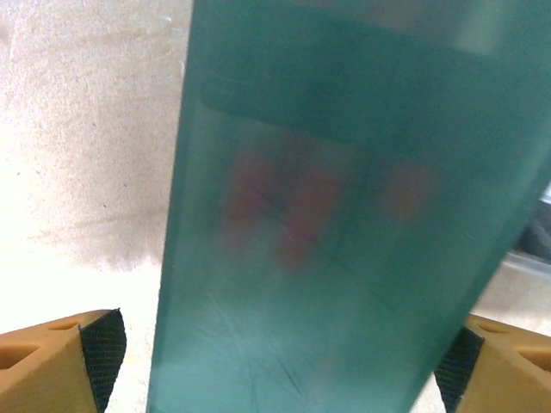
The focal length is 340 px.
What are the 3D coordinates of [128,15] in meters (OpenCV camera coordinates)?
(-0.034, -0.045, 0.080)

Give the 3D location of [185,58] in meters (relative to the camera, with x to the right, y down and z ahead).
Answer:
(-0.022, -0.036, 0.083)

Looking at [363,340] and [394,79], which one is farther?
[363,340]

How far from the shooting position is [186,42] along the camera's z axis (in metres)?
0.082

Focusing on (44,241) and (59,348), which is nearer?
(59,348)

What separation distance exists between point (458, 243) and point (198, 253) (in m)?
0.060

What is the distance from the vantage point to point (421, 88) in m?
0.064

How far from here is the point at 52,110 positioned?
0.092 meters

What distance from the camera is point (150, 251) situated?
0.106m

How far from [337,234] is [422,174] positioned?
0.072 feet

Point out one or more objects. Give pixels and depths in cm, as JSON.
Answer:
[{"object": "book", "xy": [327, 242], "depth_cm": 7.8}]

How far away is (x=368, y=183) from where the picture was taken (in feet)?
0.236

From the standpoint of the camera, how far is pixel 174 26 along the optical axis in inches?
3.14

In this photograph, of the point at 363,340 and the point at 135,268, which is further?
the point at 135,268

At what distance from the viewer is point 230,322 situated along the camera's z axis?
3.59 inches

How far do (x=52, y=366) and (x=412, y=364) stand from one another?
3.28 inches

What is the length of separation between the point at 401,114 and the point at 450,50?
0.014m

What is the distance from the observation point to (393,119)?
0.067m
